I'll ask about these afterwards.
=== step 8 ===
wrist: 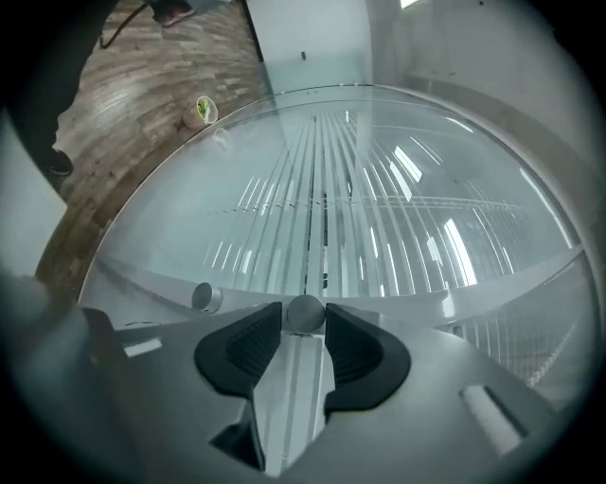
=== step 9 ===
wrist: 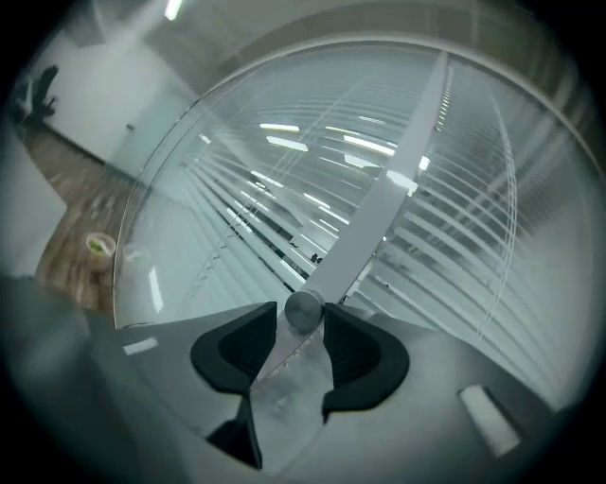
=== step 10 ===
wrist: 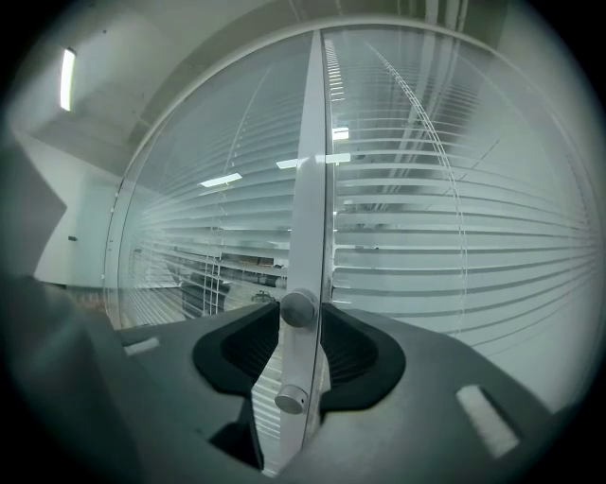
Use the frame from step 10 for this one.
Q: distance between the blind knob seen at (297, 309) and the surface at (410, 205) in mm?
About 153 millimetres.
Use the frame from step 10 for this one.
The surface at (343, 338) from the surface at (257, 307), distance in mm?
Best guess: 63 millimetres.
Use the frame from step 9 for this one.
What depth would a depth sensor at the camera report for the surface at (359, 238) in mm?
Roughly 114 millimetres from the viewpoint.
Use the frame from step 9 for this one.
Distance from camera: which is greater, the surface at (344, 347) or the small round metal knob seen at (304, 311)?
The small round metal knob seen at (304, 311).
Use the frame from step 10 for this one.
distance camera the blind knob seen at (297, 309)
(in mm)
115 millimetres or so.
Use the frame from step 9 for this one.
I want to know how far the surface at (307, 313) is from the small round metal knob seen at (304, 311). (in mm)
roughly 3 millimetres
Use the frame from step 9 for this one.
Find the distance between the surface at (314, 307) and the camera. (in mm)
I'd estimate 100 millimetres.
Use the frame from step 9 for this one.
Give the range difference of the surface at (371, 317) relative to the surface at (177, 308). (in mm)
That's about -148 millimetres.
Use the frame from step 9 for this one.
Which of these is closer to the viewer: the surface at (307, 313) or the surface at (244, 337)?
That would be the surface at (244, 337).
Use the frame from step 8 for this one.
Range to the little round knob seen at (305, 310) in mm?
Estimated at 97 millimetres.
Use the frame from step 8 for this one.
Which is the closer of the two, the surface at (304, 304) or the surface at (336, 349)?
The surface at (336, 349), by the look of it.
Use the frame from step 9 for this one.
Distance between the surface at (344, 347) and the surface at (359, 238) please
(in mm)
Roughly 81 millimetres in a straight line.
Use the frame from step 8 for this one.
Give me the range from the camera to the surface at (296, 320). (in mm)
Estimated at 97 millimetres.
